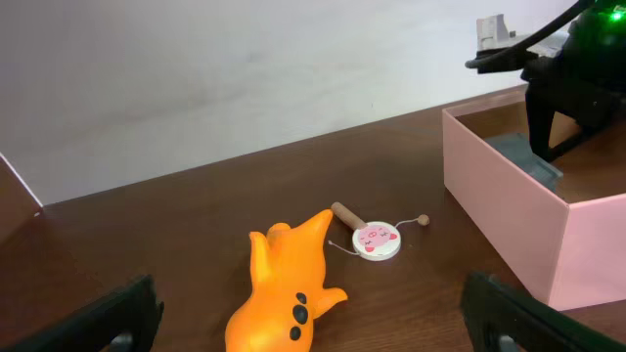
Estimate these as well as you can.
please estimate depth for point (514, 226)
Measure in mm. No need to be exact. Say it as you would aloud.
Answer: Two hundred forty-nine millimetres
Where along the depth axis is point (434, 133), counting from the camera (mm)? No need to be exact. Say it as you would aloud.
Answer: Five hundred seventeen millimetres
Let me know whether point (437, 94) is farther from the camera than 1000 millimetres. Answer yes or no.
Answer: No
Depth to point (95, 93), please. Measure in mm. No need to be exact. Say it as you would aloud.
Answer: Five hundred fifty-seven millimetres
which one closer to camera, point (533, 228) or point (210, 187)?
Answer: Point (533, 228)
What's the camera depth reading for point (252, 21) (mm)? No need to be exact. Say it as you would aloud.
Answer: Five hundred twenty-five millimetres
